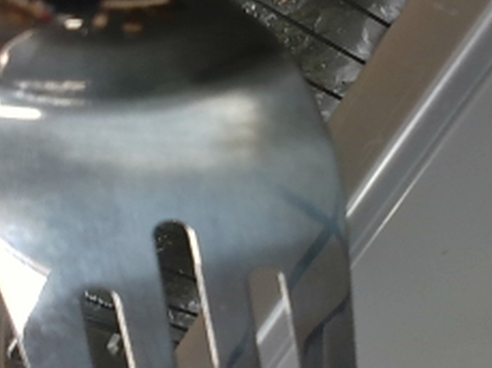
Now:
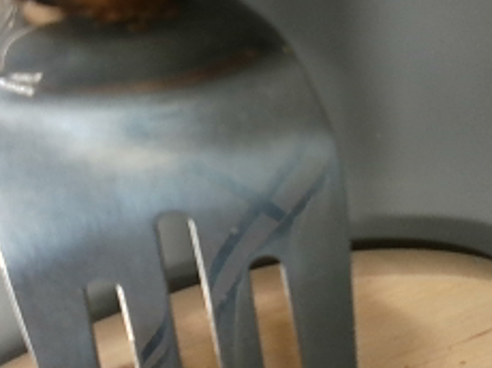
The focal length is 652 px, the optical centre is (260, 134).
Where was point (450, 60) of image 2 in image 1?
[480, 358]
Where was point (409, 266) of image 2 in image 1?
out of view
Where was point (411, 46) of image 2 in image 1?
[456, 355]
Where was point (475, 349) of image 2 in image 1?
out of view
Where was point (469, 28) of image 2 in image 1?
[491, 340]
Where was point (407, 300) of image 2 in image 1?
out of view
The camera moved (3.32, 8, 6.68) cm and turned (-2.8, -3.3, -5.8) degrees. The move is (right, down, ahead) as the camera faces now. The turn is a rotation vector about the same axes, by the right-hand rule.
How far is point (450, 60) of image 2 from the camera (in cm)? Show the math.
Match in image 1: (480, 358)
Lens distortion: small
Corrected for the turn = (480, 358) rotated by (2.8, 3.3, 5.8) degrees = (496, 350)
Disparity in y = 350 - 60 = 290 px
Pixels from centre = 350 - 134 = 216 px
Depth = (focal length * move down - pixels from centre * move ahead) / disparity = (652 * 8 - 216 * 6.68) / 290 = (5216 - 1442.88) / 290 = 3773.12 / 290 = 13.0 cm
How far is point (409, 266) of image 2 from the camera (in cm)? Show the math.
Match in image 1: out of view, so can't triangulate
Depth by eye ≈ 13.8 cm
